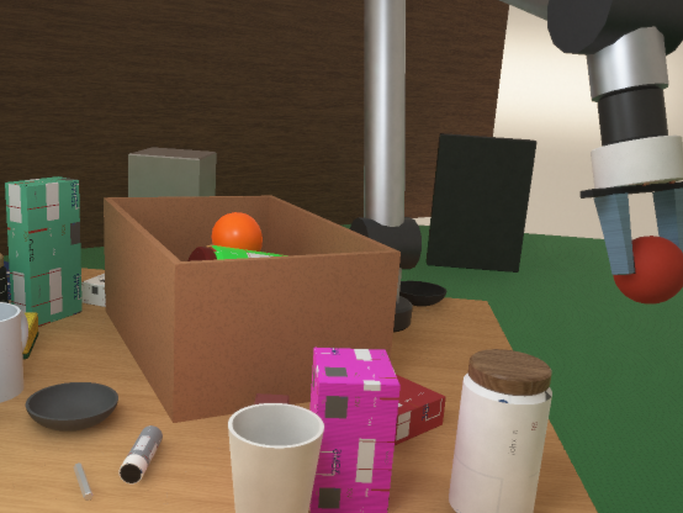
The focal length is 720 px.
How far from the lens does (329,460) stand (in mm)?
582

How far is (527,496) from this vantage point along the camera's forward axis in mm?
586

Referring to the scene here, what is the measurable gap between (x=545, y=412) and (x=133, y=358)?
529mm

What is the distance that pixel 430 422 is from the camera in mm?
756

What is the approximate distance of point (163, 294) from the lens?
0.739 metres

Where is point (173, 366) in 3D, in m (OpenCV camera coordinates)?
(-0.171, 0.112, 0.719)

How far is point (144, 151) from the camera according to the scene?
228.4 cm

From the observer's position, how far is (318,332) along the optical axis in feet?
2.586

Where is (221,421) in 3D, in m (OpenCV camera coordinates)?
(-0.126, 0.173, 0.745)

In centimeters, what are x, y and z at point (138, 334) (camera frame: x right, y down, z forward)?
(-24.5, 9.5, 85.7)

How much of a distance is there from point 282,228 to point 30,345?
393 mm

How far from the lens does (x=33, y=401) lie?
0.715m

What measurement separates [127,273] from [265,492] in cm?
46.7

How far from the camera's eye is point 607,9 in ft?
1.818

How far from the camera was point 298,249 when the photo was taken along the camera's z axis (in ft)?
3.401

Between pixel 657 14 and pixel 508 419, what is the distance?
13.30 inches
